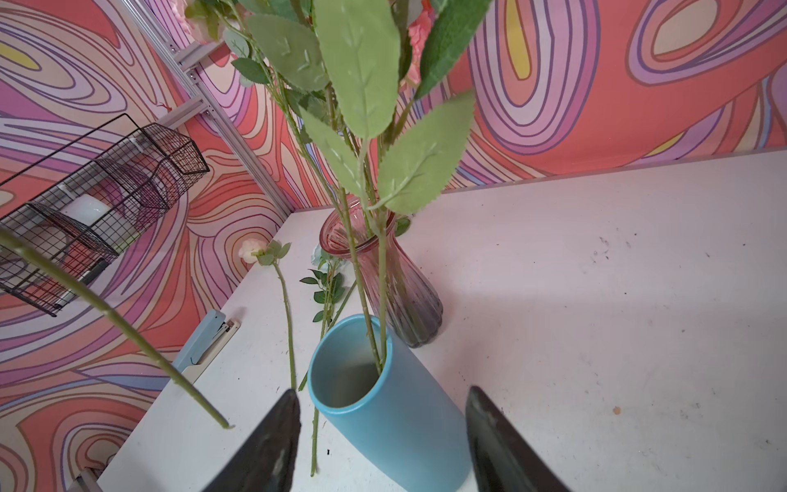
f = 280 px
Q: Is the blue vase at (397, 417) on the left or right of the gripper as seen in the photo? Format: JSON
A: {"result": "right"}
